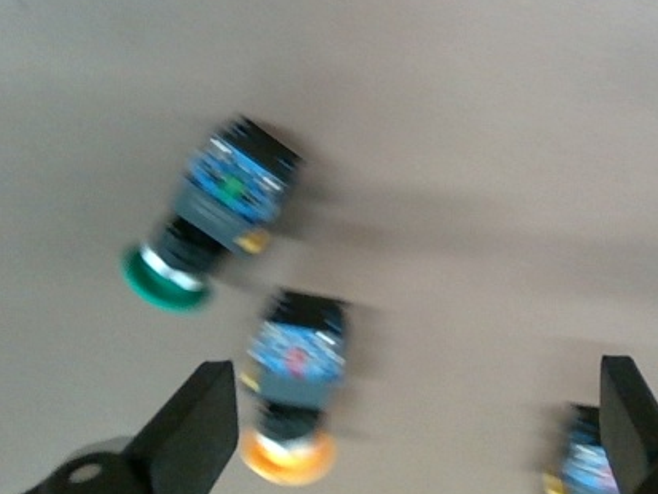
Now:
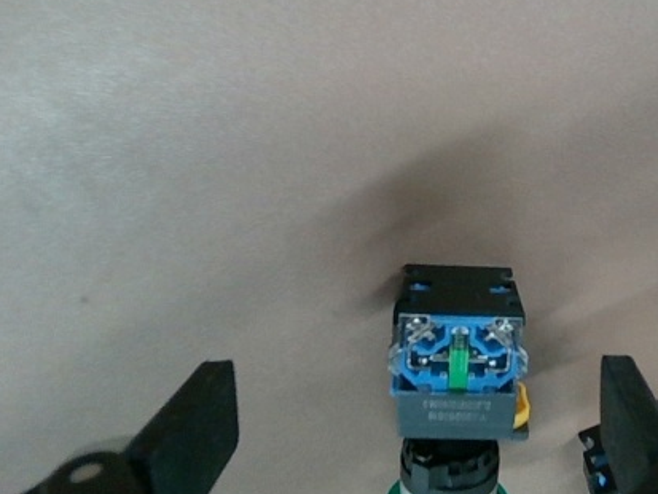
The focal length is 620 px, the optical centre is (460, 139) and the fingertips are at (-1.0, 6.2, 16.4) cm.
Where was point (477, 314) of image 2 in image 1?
[262, 167]
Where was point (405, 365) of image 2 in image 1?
[198, 166]
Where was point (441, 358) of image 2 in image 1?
[223, 177]
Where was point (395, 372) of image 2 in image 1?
[190, 167]
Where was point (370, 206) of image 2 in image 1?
[245, 68]
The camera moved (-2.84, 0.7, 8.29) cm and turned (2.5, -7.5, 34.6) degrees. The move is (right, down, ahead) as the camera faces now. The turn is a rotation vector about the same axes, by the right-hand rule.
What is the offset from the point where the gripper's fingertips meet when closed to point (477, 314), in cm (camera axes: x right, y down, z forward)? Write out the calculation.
Same point in image 1: (262, 167)
Lens distortion: small
Corrected for the turn = (262, 167) rotated by (-2.5, 7.5, -34.6) degrees = (400, 273)
Shift in x = 400 − 477 = -77 px
Pixels from centre = 400 − 460 = -60 px
Depth = (focal length × move right − pixels from centre × move ahead) / shift = (620 × (-2.84) − (-60) × 8.29) / (-77) = (-1760.8 − (-497.4)) / (-77) = -1263.4 / (-77) = 16.4 cm
Right of the camera = (x − centre x) × depth / focal length = (477 − 460) × 16.4 / 620 = 0.4 cm
Down from the camera = (y − centre y) × depth / focal length = (314 − 139) × 16.4 / 620 = 4.6 cm
From the fingertips = (right, down, depth) − fingertips = (0.4, 4.6, 16.4) − (-1.0, 6.2, 16.4) = (1.4, -1.6, 0.0) cm
Would the fingertips close on that exact spot? maybe
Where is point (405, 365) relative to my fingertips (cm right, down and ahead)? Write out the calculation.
Same point in image 1: (198, 166)
Lens distortion: small
Corrected for the turn = (198, 166) rotated by (-2.5, 7.5, -34.6) degrees = (349, 306)
Shift in y = 306 − 365 = -59 px
Pixels from centre = 306 − 139 = 167 px
Depth = (focal length × move down − pixels from centre × move ahead) / shift = (620 × 0.7 − 167 × 8.29) / (-59) = (434 − 1384.43) / (-59) = -950.43 / (-59) = 16.1 cm
Right of the camera = (x − centre x) × depth / focal length = (405 − 460) × 16.1 / 620 = -1.4 cm
Down from the camera = (y − centre y) × depth / focal length = (365 − 139) × 16.1 / 620 = 5.9 cm
From the fingertips = (right, down, depth) − fingertips = (-1.4, 5.9, 16.1) − (-1.0, 6.2, 16.4) = (-0.4, -0.3, -0.3) cm
Would the fingertips close on that exact spot? yes
